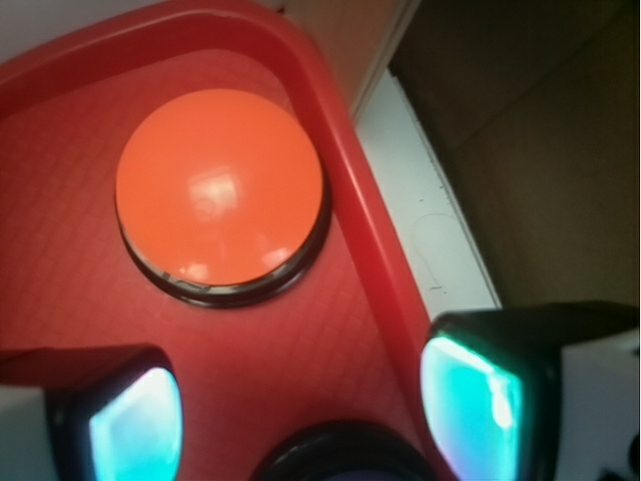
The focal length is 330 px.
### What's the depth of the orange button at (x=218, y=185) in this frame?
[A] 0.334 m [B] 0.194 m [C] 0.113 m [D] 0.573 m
[C]

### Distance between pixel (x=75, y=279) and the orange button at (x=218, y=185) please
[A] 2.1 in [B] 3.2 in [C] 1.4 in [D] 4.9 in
[B]

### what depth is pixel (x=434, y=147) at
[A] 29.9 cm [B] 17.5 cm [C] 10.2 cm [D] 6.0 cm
[B]

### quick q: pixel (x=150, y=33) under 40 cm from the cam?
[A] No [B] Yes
[B]

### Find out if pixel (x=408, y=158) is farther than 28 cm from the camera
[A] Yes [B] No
[B]

